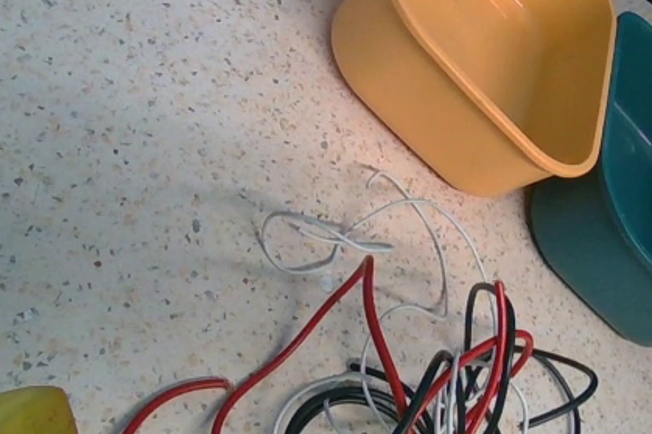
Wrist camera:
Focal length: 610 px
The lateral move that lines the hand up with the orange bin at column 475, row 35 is 0.069 m to the right.
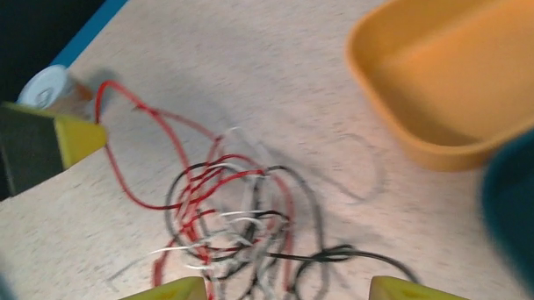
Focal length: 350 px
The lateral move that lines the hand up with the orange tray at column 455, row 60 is 0.165 m to the right.
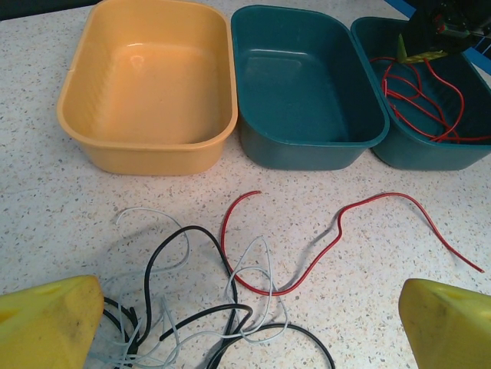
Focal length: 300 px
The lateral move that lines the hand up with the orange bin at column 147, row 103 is 0.127 m to the left.
